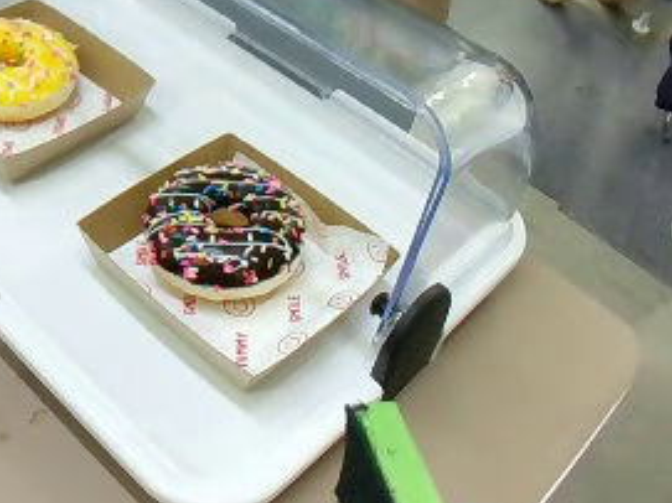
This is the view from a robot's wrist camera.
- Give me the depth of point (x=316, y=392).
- 0.470 m
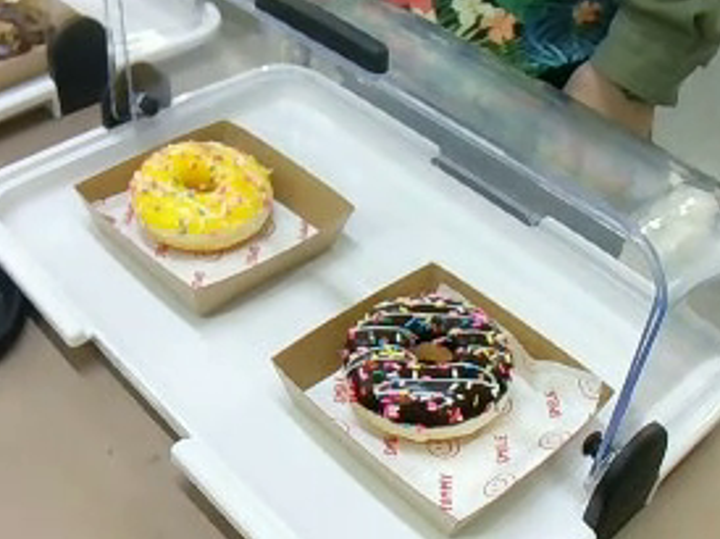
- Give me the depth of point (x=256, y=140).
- 0.669 m
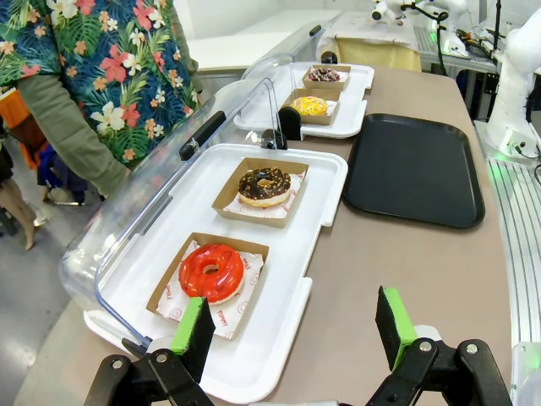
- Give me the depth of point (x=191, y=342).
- 0.114 m
